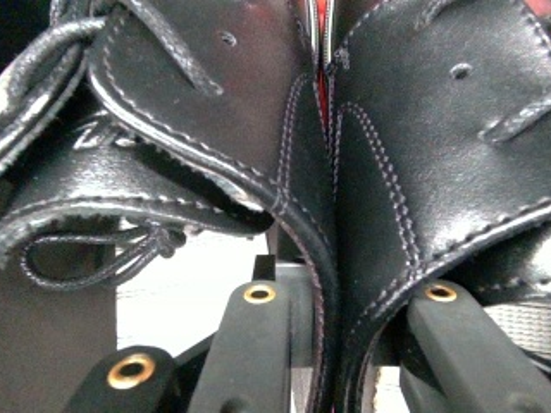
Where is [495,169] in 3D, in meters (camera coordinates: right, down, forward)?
(0.043, -0.007, 0.071)

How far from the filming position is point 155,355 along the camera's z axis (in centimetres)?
6.1

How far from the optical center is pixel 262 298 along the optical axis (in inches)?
2.94

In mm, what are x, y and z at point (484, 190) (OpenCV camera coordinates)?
(40, -3, 70)

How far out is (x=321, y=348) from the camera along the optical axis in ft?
0.261

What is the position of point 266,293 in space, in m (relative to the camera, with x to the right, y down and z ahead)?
(-0.002, 0.017, 0.075)

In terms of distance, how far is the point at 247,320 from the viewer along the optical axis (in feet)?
0.216

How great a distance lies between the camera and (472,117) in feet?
0.256

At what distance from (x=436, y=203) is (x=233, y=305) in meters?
0.045

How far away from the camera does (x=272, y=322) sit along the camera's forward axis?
6.5 centimetres

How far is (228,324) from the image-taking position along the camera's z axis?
6.5cm

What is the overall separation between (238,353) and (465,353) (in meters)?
0.036

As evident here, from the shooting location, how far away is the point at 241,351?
5.9cm

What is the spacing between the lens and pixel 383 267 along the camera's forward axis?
0.245ft

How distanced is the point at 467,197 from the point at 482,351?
0.029m
